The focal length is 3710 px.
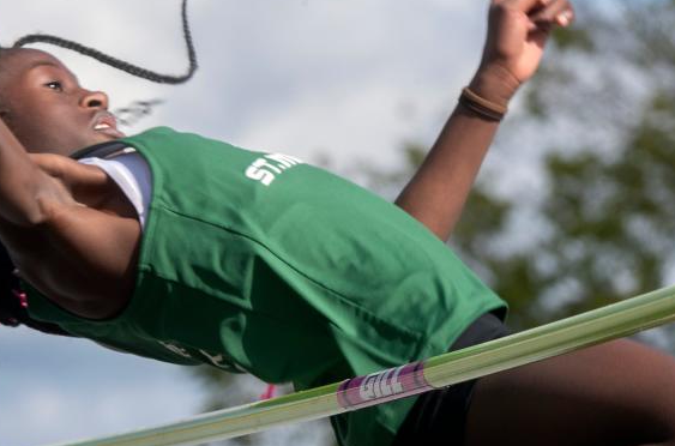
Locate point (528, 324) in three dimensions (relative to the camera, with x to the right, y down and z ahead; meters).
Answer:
(1.58, 0.84, 30.86)

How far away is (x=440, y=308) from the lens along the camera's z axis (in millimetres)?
5358

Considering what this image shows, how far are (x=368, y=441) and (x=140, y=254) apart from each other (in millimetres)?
435

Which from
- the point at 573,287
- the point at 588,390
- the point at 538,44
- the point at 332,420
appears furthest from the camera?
the point at 573,287

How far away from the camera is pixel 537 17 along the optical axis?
696 centimetres

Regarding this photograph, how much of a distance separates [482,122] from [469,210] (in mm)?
24934

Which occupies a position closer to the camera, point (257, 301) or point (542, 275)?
point (257, 301)

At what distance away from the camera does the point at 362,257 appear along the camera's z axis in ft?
17.7

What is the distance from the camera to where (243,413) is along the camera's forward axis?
19.1ft

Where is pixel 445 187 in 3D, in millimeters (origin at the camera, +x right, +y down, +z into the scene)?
(196, -64, 6759)

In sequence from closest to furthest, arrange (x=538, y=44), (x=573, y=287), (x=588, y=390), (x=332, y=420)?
(x=588, y=390), (x=332, y=420), (x=538, y=44), (x=573, y=287)

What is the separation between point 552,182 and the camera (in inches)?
1231

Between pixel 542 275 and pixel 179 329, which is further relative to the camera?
pixel 542 275

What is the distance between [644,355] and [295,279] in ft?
2.14

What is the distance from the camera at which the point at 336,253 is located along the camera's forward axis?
5.39 m

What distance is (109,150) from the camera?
573 cm

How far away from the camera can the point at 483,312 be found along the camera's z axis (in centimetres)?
541

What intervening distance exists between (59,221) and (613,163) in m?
25.8

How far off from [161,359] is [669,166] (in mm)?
24455

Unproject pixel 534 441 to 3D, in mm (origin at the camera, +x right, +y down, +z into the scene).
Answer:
(263, 293, 4973)

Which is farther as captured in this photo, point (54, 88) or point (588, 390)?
point (54, 88)

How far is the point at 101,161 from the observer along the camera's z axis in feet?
18.3

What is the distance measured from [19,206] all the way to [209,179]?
1.43 feet
